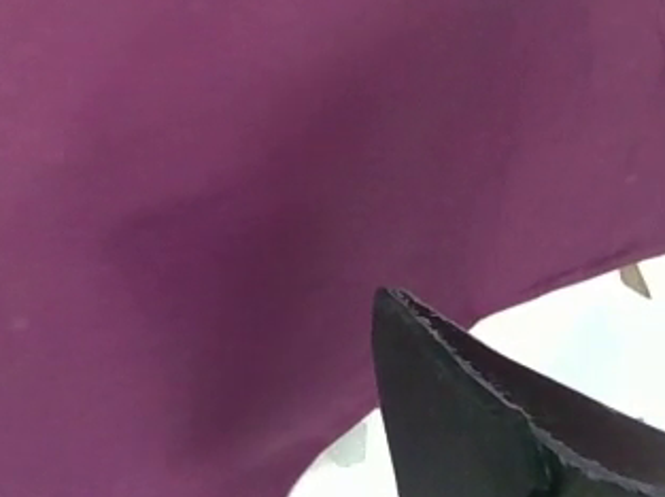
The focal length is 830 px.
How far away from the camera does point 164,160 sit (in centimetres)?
20.3

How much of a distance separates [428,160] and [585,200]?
44 millimetres

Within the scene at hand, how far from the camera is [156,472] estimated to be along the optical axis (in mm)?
236

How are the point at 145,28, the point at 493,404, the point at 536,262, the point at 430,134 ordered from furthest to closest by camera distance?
the point at 536,262, the point at 430,134, the point at 145,28, the point at 493,404

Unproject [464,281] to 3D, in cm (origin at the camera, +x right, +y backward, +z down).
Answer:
(3.5, -23.3, 0.8)

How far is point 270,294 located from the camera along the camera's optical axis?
0.730 ft

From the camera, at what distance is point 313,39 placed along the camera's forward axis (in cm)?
19.5

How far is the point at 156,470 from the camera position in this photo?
0.235 metres

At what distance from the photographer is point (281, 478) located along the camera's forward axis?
0.829 feet

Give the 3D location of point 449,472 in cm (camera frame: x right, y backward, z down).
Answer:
(1.4, -11.1, 2.8)

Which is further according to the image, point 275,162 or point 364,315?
point 364,315

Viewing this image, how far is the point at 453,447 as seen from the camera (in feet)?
0.355

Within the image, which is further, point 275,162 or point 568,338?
point 568,338

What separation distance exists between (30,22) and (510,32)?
118 mm

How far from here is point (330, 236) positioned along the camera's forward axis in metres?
0.219

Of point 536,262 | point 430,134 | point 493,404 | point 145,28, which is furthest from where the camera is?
point 536,262

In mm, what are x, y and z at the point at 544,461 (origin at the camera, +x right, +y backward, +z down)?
(19, -83, 20)

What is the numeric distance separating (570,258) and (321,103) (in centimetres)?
8.1

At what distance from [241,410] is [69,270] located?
0.062m

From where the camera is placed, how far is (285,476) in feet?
0.830

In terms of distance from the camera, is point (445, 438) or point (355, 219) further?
point (355, 219)

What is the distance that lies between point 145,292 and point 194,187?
32mm

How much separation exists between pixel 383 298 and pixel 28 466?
0.449ft
